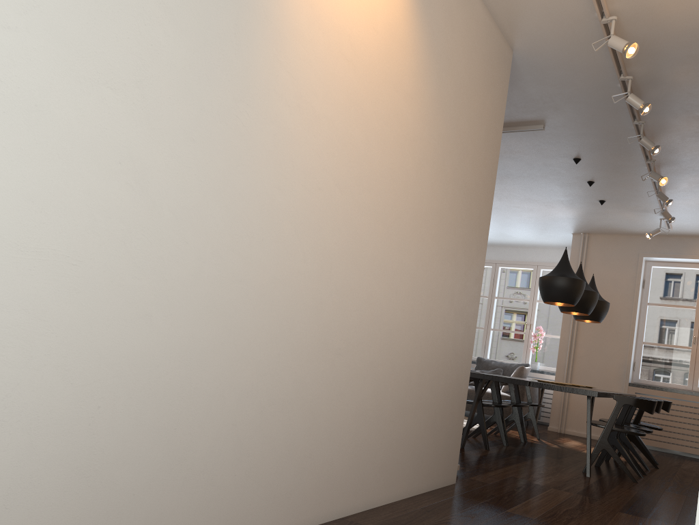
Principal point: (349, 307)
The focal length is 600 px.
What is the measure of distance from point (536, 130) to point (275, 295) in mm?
3756

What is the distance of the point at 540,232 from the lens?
8.77 m

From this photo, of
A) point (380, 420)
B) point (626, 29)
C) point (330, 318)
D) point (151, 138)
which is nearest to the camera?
point (151, 138)

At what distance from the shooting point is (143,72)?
158 centimetres

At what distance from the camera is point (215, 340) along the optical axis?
1889mm

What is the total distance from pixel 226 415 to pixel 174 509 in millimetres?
324

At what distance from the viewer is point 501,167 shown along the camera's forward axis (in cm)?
620

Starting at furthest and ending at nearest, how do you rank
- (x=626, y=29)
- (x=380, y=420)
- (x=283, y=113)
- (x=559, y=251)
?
(x=559, y=251) → (x=626, y=29) → (x=380, y=420) → (x=283, y=113)

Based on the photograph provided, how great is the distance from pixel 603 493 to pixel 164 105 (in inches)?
151

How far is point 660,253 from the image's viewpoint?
26.0 feet

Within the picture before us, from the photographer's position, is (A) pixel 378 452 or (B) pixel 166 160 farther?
(A) pixel 378 452

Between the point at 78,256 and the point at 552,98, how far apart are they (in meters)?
3.99

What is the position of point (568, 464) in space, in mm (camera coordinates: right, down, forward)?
(1927, 1377, 5316)

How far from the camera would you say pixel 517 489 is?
12.6ft

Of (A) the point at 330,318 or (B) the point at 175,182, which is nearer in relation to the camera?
(B) the point at 175,182

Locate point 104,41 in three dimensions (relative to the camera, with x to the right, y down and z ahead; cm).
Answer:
(-60, -65, 148)

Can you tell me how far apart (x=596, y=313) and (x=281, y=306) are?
5316 millimetres

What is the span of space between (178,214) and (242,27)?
640 mm

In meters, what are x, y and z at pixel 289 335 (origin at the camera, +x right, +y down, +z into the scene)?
(-0.22, 0.10, 2.21)

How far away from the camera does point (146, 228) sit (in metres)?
1.63

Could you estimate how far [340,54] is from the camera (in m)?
2.32

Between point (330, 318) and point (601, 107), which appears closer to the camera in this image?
point (330, 318)

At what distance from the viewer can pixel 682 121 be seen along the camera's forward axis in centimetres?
456
